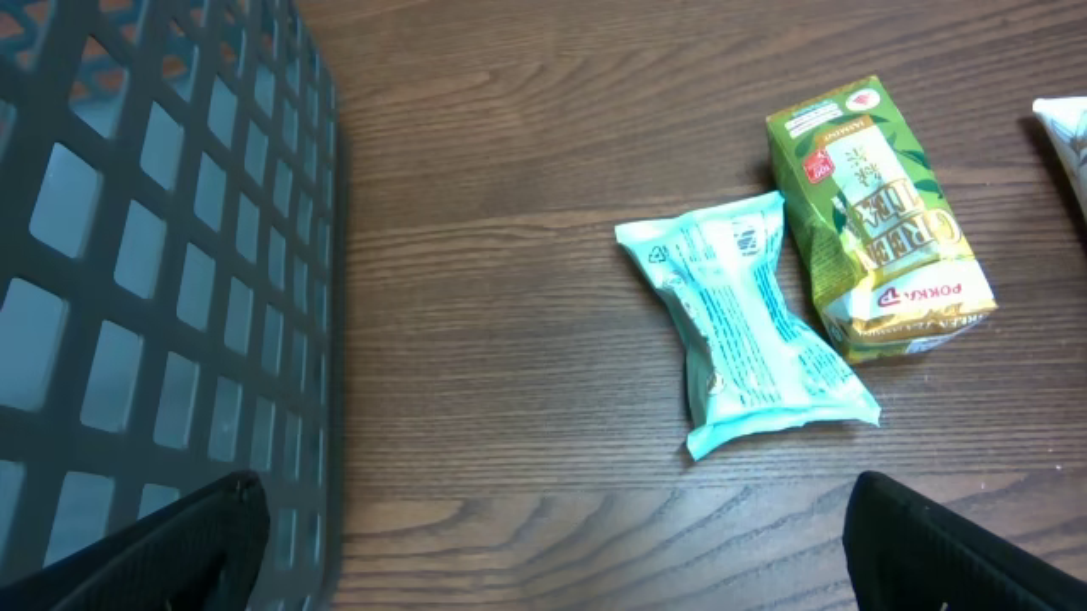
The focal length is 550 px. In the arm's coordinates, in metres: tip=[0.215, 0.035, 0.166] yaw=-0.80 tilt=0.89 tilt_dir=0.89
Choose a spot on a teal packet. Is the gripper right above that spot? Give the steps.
Teal packet: at (771, 382)
Where the gripper would land: (597, 537)
Error right in the image ≈ 0.079 m
Error up in the image ≈ 0.061 m
Image right, in the arm's axes = (cos(yaw), sin(yaw)) = (cos(-0.80), sin(-0.80)) = (0.697, -0.717)
Image up, in the arm's axes = (-sin(yaw), cos(yaw)) = (0.717, 0.697)
Move = error right × image right + error up × image up = 0.079 × (0.697, -0.717) + 0.061 × (0.717, 0.697) = (0.099, -0.014) m
Target = tip + move = (0.215, 0.035) + (0.099, -0.014) = (0.314, 0.021) m
Distance to move = √(0.099² + (-0.014)²) = 0.100 m
Lined up (within 0.02 m)? 0.100 ≥ 0.02, so no
